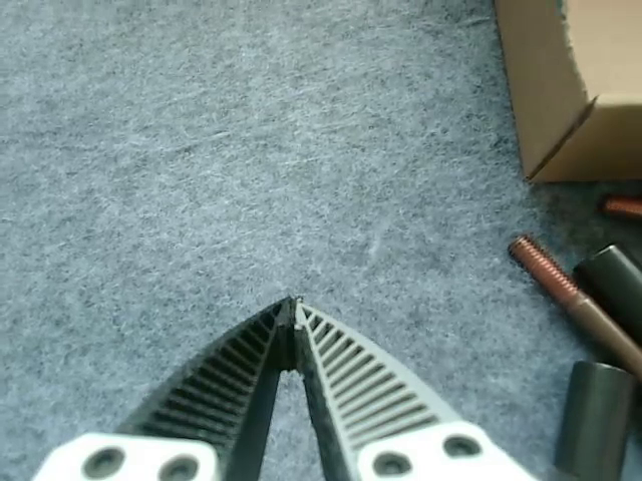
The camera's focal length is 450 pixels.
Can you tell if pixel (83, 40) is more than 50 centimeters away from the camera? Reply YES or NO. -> NO
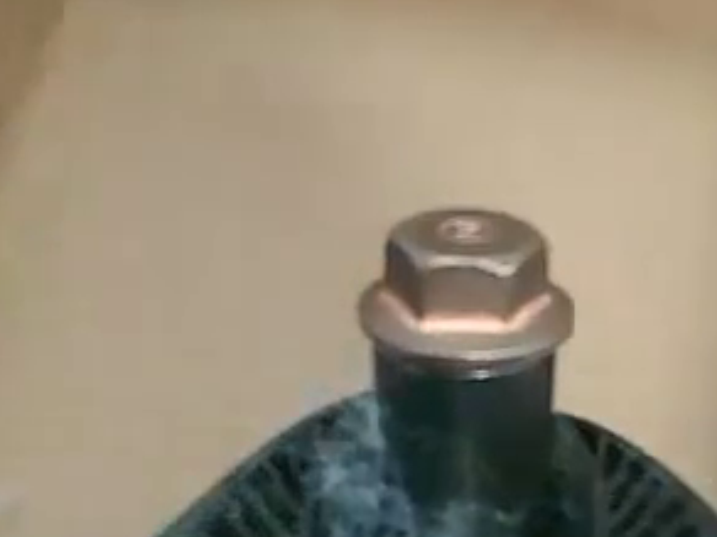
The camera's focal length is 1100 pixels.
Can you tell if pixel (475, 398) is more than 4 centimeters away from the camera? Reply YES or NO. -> YES
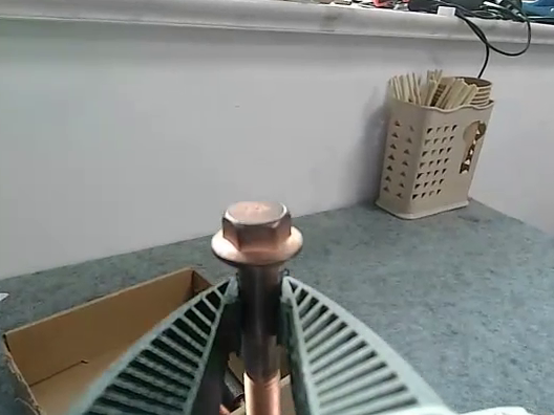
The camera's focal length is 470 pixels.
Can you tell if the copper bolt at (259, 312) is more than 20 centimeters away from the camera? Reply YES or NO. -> NO
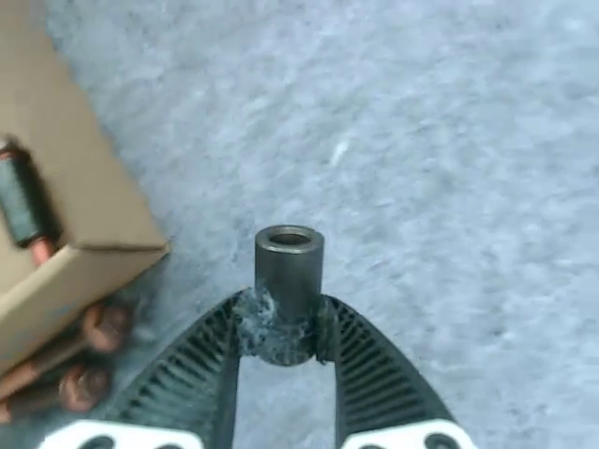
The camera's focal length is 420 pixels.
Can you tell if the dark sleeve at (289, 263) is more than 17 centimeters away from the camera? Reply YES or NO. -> NO
